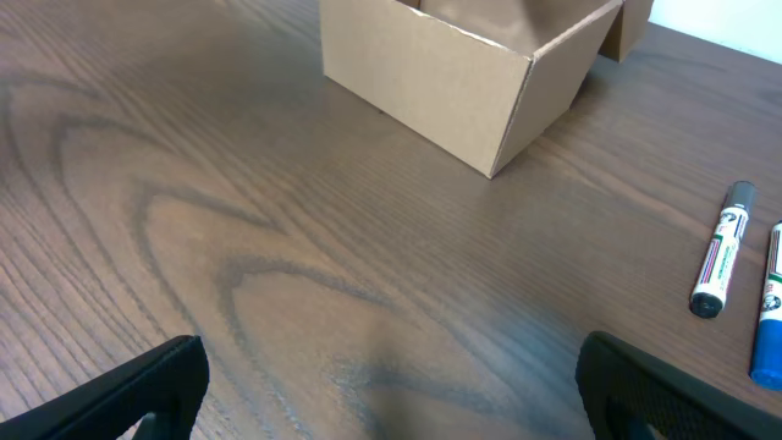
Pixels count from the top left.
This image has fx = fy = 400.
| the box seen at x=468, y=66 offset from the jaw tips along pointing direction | 0.206 meters |
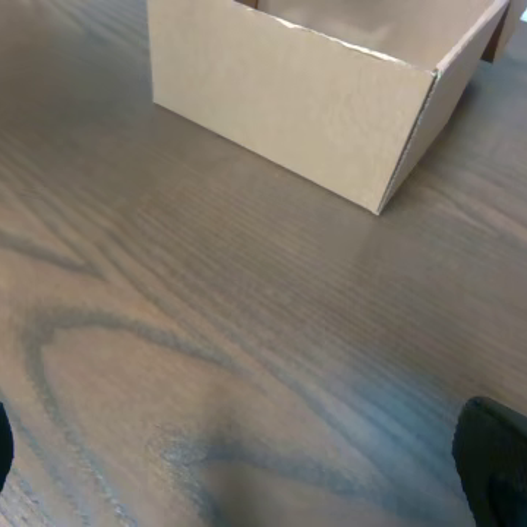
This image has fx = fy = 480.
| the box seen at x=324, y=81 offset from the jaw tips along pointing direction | 0.212 meters |
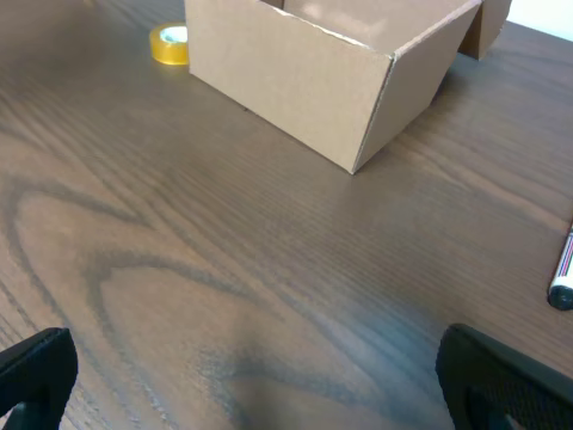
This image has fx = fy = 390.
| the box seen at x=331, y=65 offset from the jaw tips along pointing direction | 0.206 meters |
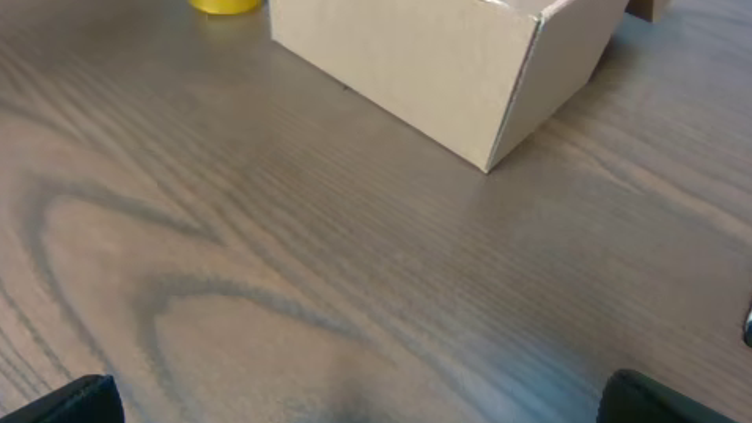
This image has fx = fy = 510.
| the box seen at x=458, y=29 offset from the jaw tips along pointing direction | 0.207 meters |
